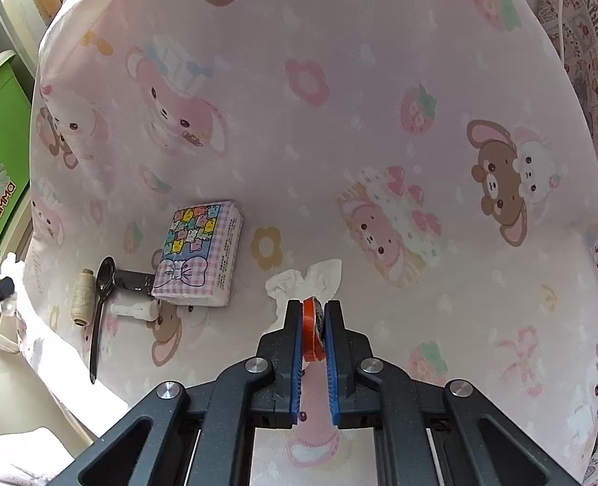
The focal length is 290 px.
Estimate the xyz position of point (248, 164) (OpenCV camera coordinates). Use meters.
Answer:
(-0.033, -0.050, 0.180)

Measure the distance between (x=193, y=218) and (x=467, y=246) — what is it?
0.640 ft

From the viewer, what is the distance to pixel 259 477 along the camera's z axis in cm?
13.0

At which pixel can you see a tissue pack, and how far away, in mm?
(199,252), 185 mm

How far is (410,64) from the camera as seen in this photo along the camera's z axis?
11.6 centimetres

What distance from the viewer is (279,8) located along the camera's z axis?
0.308ft

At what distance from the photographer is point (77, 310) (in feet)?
0.662

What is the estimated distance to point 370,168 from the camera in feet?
0.564

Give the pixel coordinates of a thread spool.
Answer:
[81, 299]

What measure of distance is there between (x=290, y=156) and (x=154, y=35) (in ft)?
0.360

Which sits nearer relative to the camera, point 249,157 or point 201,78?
point 201,78

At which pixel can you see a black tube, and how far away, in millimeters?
(133, 280), 213 millimeters

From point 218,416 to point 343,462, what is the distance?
0.383 ft

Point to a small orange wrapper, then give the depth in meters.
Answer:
(312,329), 0.108 meters

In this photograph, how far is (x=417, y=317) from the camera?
0.160 meters

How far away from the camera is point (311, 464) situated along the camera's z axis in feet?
0.426

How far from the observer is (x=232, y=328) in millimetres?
185

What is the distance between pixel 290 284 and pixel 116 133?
0.582ft

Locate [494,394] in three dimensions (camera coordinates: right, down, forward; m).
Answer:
(0.112, 0.090, 0.122)

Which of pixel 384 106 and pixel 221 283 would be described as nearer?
pixel 384 106

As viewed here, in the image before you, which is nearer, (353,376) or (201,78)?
(353,376)
